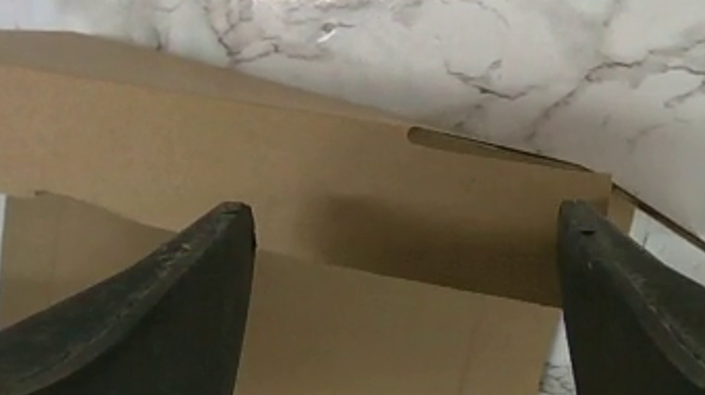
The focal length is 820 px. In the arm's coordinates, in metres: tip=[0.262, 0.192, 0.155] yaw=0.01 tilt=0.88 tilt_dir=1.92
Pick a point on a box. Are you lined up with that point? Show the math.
Box: at (400, 329)
Where the gripper would land, going straight down: (437, 209)
Gap right in the image ≈ -0.067 m
Gap up in the image ≈ -0.070 m
Image right, in the arm's axes = (cos(yaw), sin(yaw)) = (cos(0.01), sin(0.01)) = (1.000, 0.010)
Image up, in the arm's axes = (-sin(yaw), cos(yaw)) = (-0.010, 1.000)
Move = gap right × image right + gap up × image up = -0.067 × (1.000, 0.010) + (-0.070) × (-0.010, 1.000) = (-0.066, -0.071) m
New position = tip + move = (0.262, 0.192) + (-0.066, -0.071) = (0.196, 0.121) m
Distance to move = √((-0.066)² + (-0.071)²) = 0.097 m
Lined up (within 0.02 m)? 0.097 ≥ 0.02, so no
